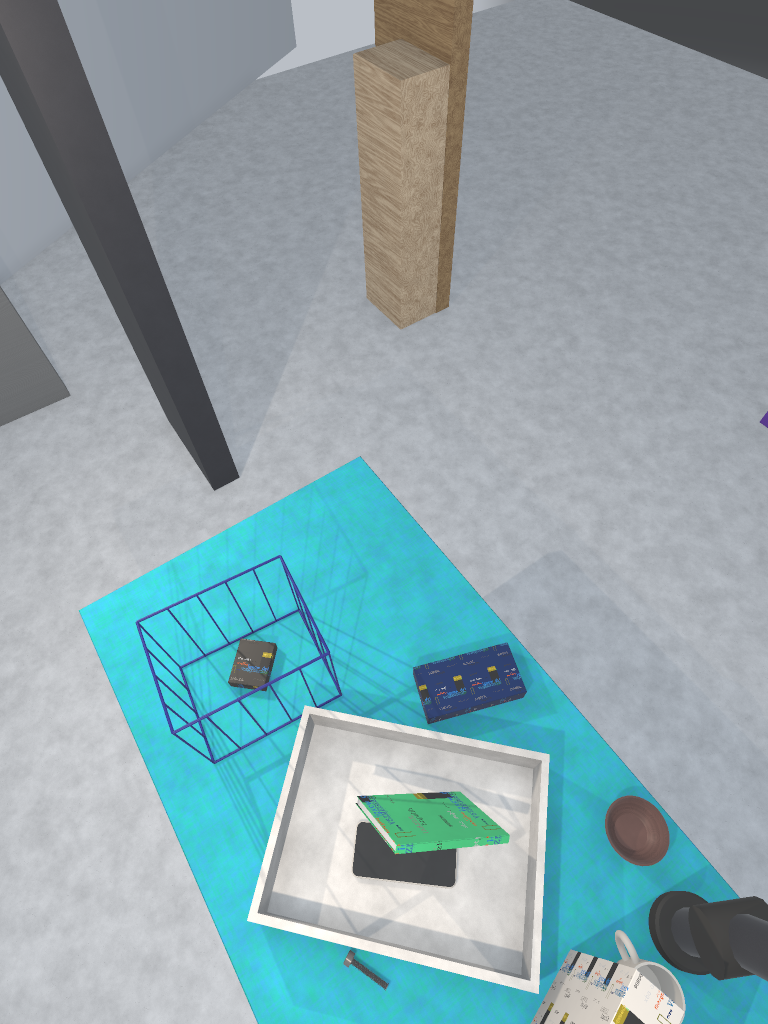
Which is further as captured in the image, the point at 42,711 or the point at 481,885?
the point at 42,711

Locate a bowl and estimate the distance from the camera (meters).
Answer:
[637, 830], 0.933 meters

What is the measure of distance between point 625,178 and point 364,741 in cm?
343.7

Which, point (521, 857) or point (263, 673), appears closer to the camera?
point (521, 857)

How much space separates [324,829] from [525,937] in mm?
330

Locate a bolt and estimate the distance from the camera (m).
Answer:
[364,970], 0.838 m

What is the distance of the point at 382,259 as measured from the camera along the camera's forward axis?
244.3 cm

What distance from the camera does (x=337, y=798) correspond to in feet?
3.181

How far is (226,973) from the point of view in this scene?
139.4 cm

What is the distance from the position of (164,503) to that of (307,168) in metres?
2.336

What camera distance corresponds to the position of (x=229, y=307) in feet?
8.958

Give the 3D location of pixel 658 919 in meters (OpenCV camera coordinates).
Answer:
(0.392, 0.582, 0.845)

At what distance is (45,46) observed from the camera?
3.471ft

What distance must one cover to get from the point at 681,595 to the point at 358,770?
1351 millimetres

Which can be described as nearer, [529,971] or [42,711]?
[529,971]

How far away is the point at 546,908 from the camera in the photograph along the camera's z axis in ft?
2.900

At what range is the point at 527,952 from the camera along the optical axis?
0.822m

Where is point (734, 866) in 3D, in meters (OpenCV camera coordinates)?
(0.880, 0.890, 1.487)

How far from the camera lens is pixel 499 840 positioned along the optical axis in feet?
2.765
